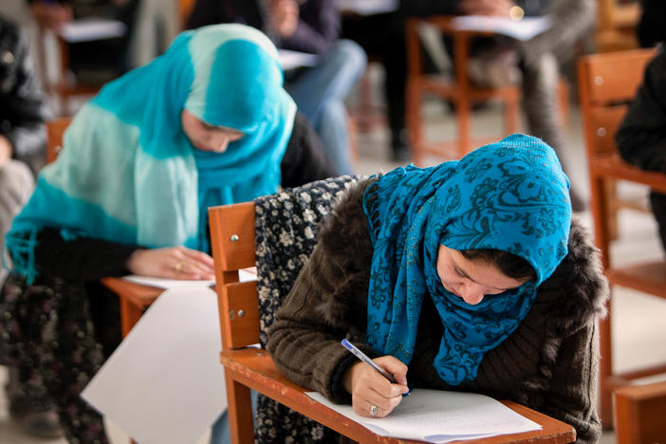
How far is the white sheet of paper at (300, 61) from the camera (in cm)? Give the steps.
Edge pixels: (279, 61), (317, 56)
Actual size ≈ 16.2 cm
Size in pixels = √((317 − 279)² + (61 − 56)²) = 38 px
Focal length ≈ 1860 px
Depth = focal length × actual size / size in pixels = 1860 × 16.2 / 38 = 792.9 cm
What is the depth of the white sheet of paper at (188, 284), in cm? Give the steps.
Edge pixels: (128, 281), (256, 273)
Actual size ≈ 24.3 cm
Size in pixels = √((256 − 128)² + (281 − 273)²) = 128 px
Depth = focal length × actual size / size in pixels = 1860 × 24.3 / 128 = 353.1 cm
